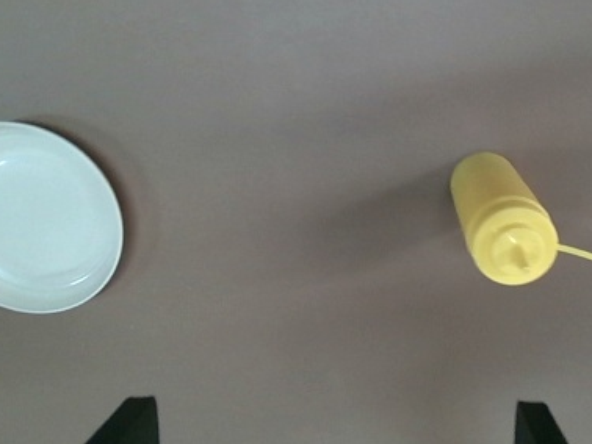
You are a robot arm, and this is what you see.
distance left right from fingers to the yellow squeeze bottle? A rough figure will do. 102 mm to the right or so.
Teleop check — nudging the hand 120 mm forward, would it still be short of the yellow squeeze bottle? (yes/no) Yes
